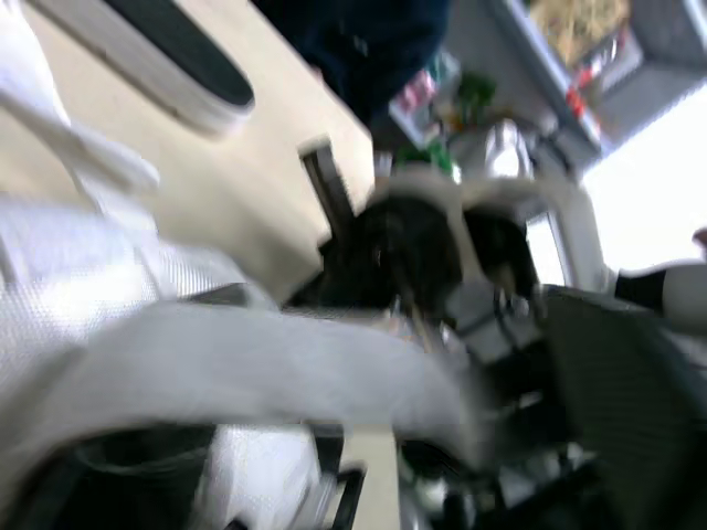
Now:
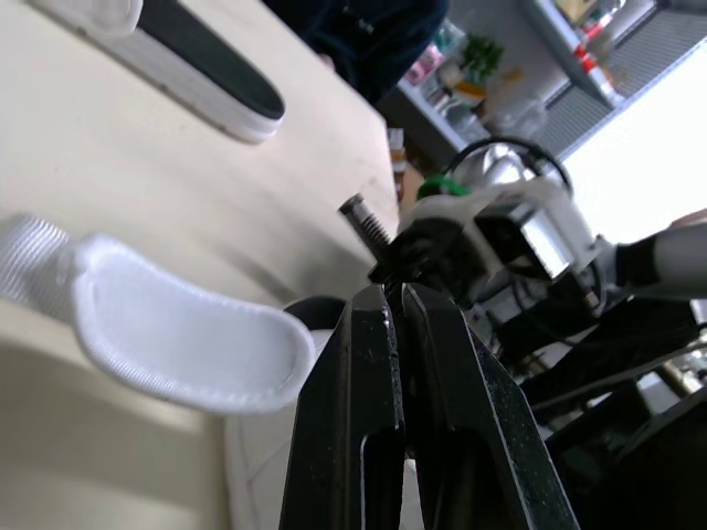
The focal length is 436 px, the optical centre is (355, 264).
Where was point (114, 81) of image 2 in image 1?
[35, 33]
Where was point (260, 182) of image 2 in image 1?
[211, 177]
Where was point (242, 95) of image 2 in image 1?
[199, 74]
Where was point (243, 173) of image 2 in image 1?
[191, 164]
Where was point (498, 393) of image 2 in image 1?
on the gripper
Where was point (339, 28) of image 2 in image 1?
[332, 43]
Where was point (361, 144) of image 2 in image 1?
[342, 155]
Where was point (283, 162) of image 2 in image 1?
[245, 160]
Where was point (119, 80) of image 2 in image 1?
[43, 34]
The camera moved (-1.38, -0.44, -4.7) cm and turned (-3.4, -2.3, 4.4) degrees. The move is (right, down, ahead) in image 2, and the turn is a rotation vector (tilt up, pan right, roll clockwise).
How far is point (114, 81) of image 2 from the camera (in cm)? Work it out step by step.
Match in image 1: (35, 33)
Lens distortion: small
With the camera's turn undone = (35, 33) rotated by (3.4, 2.3, -4.4) degrees = (34, 31)
Shift in x = 34 - 114 = -80 px
Pixels from centre = 34 - 355 = -321 px
Depth = (focal length * move right - pixels from centre * move ahead) / shift = (436 * (-1.38) - (-321) * (-4.7)) / (-80) = (-601.68 - 1508.7) / (-80) = -2110.38 / (-80) = 26.4 cm
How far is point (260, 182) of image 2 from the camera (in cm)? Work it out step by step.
Match in image 1: (211, 177)
Lens distortion: small
With the camera's turn undone = (211, 177) rotated by (3.4, 2.3, -4.4) degrees = (221, 162)
Shift in x = 221 - 260 = -39 px
Pixels from centre = 221 - 355 = -134 px
Depth = (focal length * move right - pixels from centre * move ahead) / shift = (436 * (-1.38) - (-134) * (-4.7)) / (-39) = (-601.68 - 629.8) / (-39) = -1231.48 / (-39) = 31.6 cm
